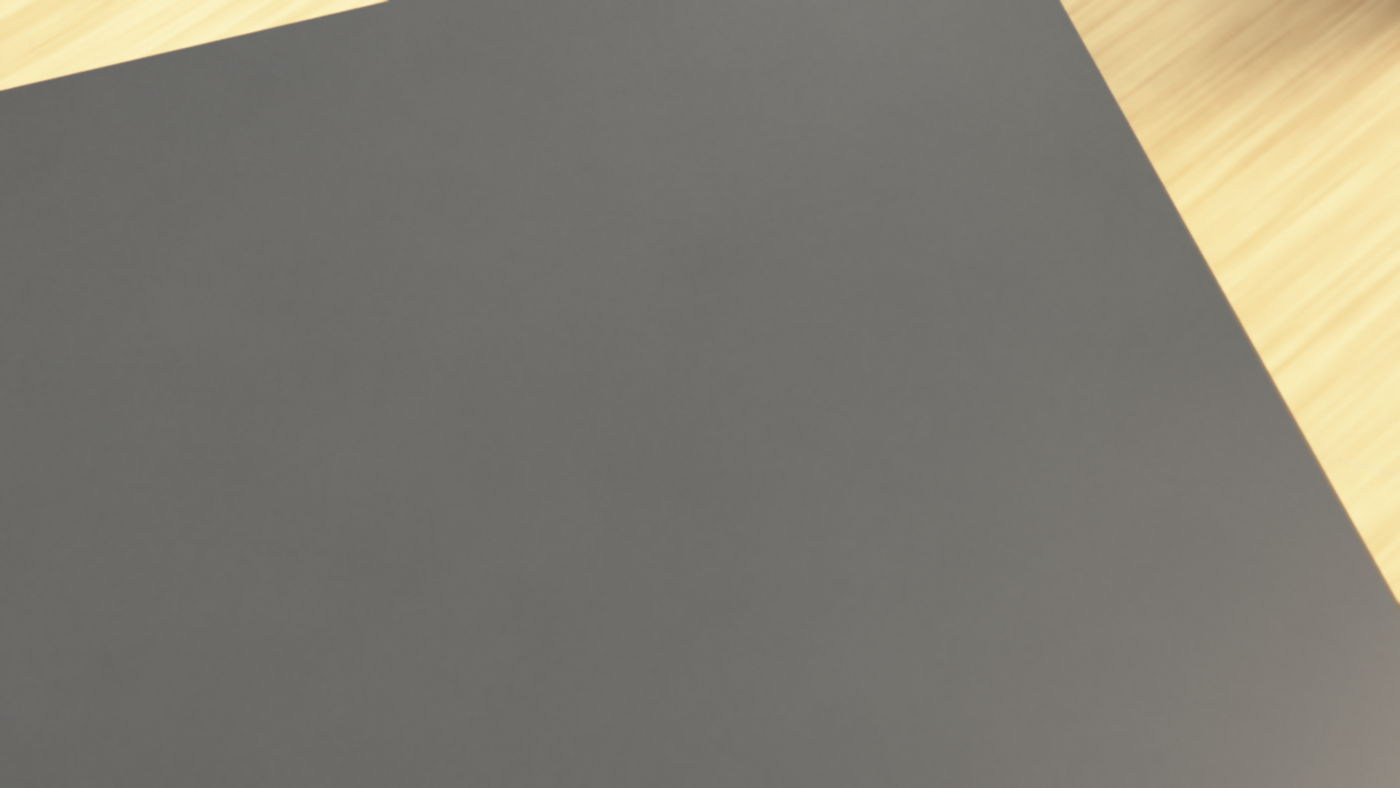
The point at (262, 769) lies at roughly twenty-three centimetres from the camera.
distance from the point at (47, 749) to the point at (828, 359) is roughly ten centimetres
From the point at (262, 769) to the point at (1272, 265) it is fifteen centimetres.
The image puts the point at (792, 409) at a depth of twenty-six centimetres.
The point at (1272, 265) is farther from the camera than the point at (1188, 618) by seven centimetres.
